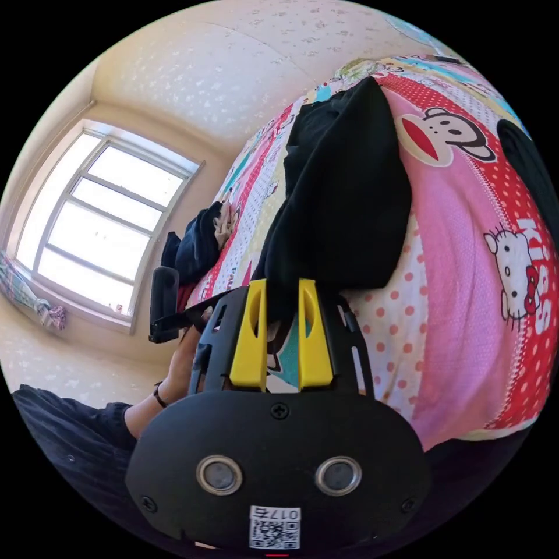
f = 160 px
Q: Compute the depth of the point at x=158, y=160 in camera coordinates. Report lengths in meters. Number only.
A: 1.091
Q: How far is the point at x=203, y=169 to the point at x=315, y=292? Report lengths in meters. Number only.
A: 1.815
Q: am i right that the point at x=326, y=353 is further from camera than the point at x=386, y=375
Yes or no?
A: No
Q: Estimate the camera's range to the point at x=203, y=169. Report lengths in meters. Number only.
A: 1.262
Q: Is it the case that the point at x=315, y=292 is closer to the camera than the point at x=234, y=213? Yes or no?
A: Yes
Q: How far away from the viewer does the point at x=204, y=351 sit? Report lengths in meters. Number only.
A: 0.070
